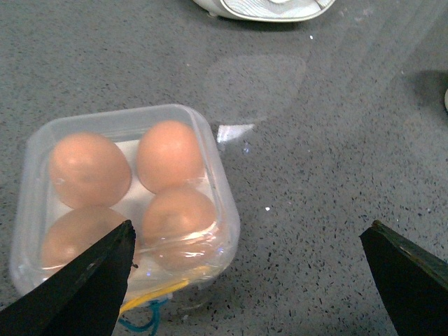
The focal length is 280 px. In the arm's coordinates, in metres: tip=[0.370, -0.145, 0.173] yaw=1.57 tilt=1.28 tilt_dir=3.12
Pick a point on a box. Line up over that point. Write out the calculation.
Box: pixel (40, 206)
Going straight down, the gripper lands at: (224, 308)
Offset right in the picture ≈ -0.104 m
Offset up in the picture ≈ 0.033 m
Picture right, in the arm's axes = (cos(yaw), sin(yaw)) = (cos(1.57), sin(1.57)) = (0.001, 1.000)
Picture up, in the arm's axes = (-sin(yaw), cos(yaw)) = (-1.000, 0.001)
Move = offset right * picture right + offset up * picture up = -0.104 * (0.001, 1.000) + 0.033 * (-1.000, 0.001) = (-0.033, -0.104) m
Target = tip + move = (0.370, -0.145) + (-0.033, -0.104) = (0.337, -0.249) m
Length of the move = sqrt((-0.033)^2 + (-0.104)^2) = 0.109 m
Lined up already (within 0.02 m)? 0.109 >= 0.02, so no
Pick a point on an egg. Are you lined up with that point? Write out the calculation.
Egg: pixel (89, 167)
Going straight down, the gripper lands at: (224, 308)
Offset right in the picture ≈ -0.076 m
Offset up in the picture ≈ 0.044 m
Picture right, in the arm's axes = (cos(yaw), sin(yaw)) = (cos(1.57), sin(1.57)) = (0.001, 1.000)
Picture up, in the arm's axes = (-sin(yaw), cos(yaw)) = (-1.000, 0.001)
Move = offset right * picture right + offset up * picture up = -0.076 * (0.001, 1.000) + 0.044 * (-1.000, 0.001) = (-0.044, -0.076) m
Target = tip + move = (0.370, -0.145) + (-0.044, -0.076) = (0.326, -0.221) m
Length of the move = sqrt((-0.044)^2 + (-0.076)^2) = 0.088 m
Lined up (within 0.02 m)? 0.088 >= 0.02, so no
